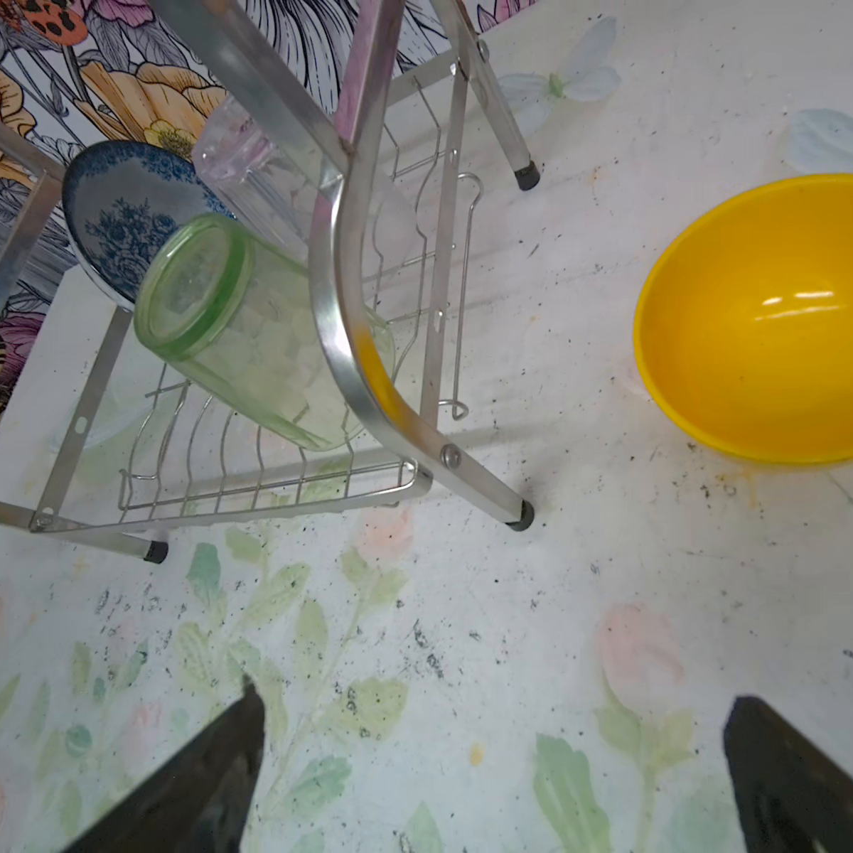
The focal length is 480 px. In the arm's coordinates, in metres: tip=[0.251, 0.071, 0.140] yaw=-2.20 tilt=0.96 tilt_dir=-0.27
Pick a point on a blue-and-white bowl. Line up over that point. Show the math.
Blue-and-white bowl: pixel (136, 193)
Where the gripper would land: (629, 695)
Error right in the image ≈ -0.290 m
Error up in the image ≈ 0.303 m
Image right, in the arm's axes = (cos(yaw), sin(yaw)) = (cos(-2.20), sin(-2.20)) = (-0.589, -0.808)
Image up, in the arm's axes = (-sin(yaw), cos(yaw)) = (0.808, -0.589)
Move = error right * image right + error up * image up = -0.290 * (-0.589, -0.808) + 0.303 * (0.808, -0.589) = (0.416, 0.056) m
New position = tip + move = (0.251, 0.071) + (0.416, 0.056) = (0.667, 0.127) m
Length of the move = sqrt(0.416^2 + 0.056^2) = 0.420 m
Lined up already (within 0.02 m)? 0.420 >= 0.02, so no
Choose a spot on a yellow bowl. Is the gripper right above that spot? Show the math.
Yellow bowl: pixel (824, 303)
Where the gripper would land: (629, 695)
Error right in the image ≈ 0.102 m
Error up in the image ≈ 0.144 m
Image right, in the arm's axes = (cos(yaw), sin(yaw)) = (cos(-2.20), sin(-2.20)) = (-0.589, -0.808)
Image up, in the arm's axes = (-sin(yaw), cos(yaw)) = (0.808, -0.589)
Move = error right * image right + error up * image up = 0.102 * (-0.589, -0.808) + 0.144 * (0.808, -0.589) = (0.056, -0.167) m
New position = tip + move = (0.251, 0.071) + (0.056, -0.167) = (0.307, -0.096) m
Length of the move = sqrt(0.056^2 + (-0.167)^2) = 0.176 m
Lined up (within 0.02 m)? 0.176 >= 0.02, so no
